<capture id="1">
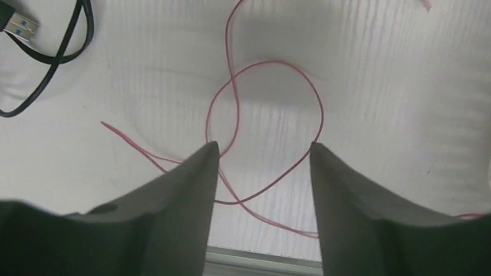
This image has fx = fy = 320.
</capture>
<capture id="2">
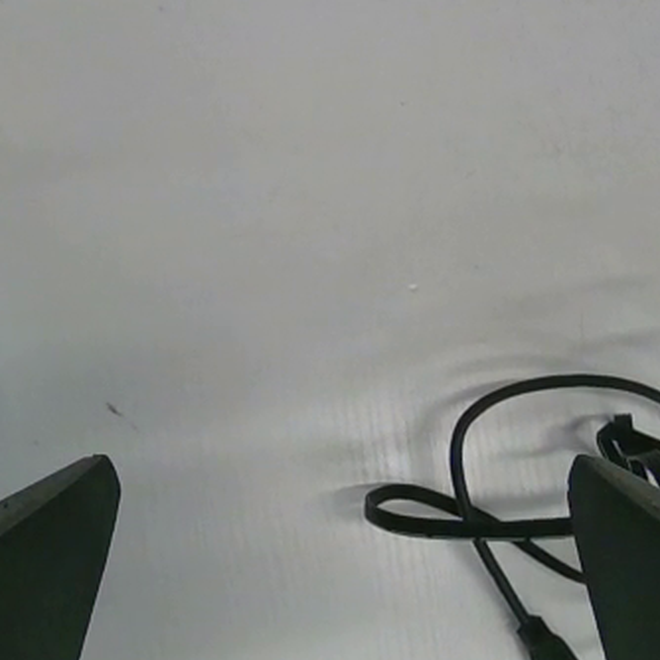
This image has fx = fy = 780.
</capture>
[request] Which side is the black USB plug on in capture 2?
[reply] right
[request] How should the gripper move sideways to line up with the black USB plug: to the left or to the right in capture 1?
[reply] left
